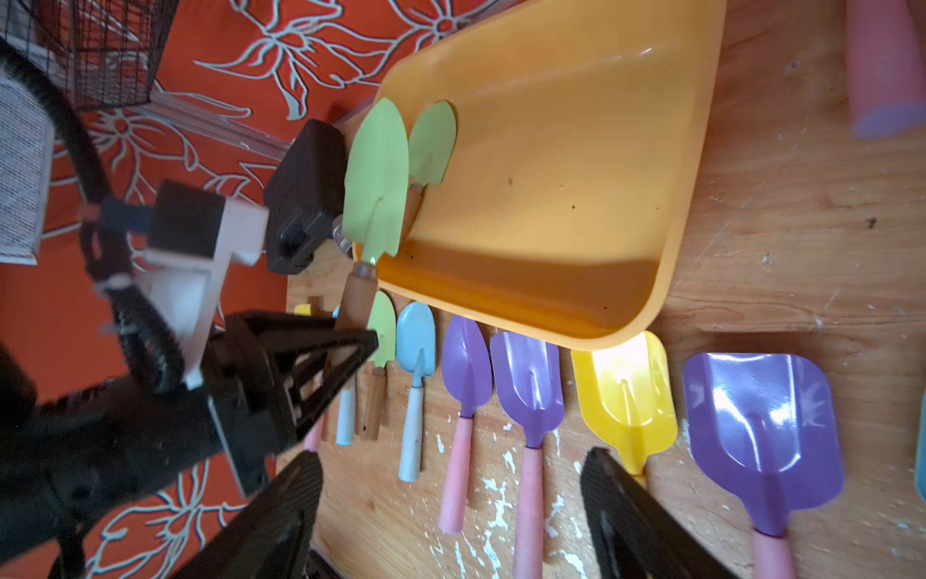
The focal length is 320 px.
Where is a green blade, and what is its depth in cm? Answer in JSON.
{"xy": [377, 161], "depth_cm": 23.9}
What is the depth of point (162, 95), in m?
0.605
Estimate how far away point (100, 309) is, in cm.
54.9
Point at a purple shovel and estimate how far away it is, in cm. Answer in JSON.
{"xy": [757, 399], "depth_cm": 20.3}
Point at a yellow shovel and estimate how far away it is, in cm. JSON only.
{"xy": [622, 375], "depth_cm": 25.6}
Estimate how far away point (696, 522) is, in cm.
22.8
